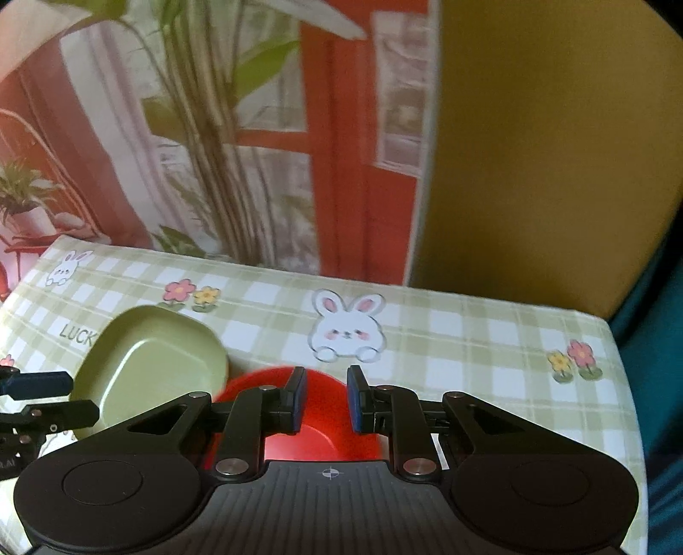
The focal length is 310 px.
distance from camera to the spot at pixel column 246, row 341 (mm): 301
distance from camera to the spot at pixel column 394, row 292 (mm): 345
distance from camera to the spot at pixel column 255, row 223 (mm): 376
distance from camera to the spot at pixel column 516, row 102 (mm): 205
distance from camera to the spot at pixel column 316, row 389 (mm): 212
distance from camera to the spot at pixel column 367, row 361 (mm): 281
